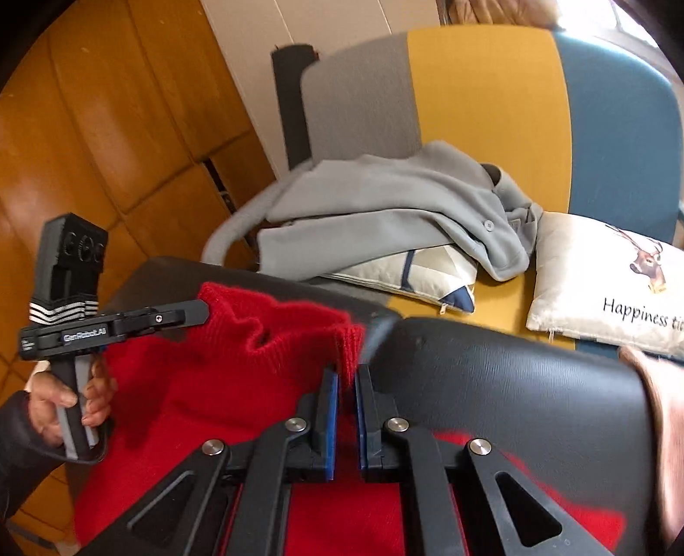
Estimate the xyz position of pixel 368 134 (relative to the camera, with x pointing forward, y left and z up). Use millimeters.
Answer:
(677, -73, 410)

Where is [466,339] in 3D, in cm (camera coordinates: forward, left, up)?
(21.5, -11.1, -5.3)

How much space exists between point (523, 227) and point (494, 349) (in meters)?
0.41

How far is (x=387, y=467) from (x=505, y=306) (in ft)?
1.55

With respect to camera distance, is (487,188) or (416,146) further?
(416,146)

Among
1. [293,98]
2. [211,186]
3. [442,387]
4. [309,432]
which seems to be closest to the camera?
[309,432]

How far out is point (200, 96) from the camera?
885 mm

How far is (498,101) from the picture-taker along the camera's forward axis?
0.42 m

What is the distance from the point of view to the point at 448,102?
497mm

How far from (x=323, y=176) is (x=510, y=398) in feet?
2.07

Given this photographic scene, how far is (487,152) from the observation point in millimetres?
508

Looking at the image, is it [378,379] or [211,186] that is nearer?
[378,379]

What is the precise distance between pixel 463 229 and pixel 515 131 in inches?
11.66

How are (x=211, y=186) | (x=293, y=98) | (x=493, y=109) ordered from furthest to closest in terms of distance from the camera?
(x=211, y=186) → (x=293, y=98) → (x=493, y=109)

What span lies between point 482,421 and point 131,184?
1195 millimetres

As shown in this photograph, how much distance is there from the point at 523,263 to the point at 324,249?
39.6cm

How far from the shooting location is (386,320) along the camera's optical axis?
0.868ft

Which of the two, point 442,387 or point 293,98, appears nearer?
point 442,387

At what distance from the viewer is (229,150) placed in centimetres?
108.7

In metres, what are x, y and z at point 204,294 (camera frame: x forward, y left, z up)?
(0.188, 0.107, -0.011)

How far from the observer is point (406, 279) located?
0.47 metres

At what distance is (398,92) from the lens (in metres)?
0.56

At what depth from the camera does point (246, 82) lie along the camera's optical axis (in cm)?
97.8
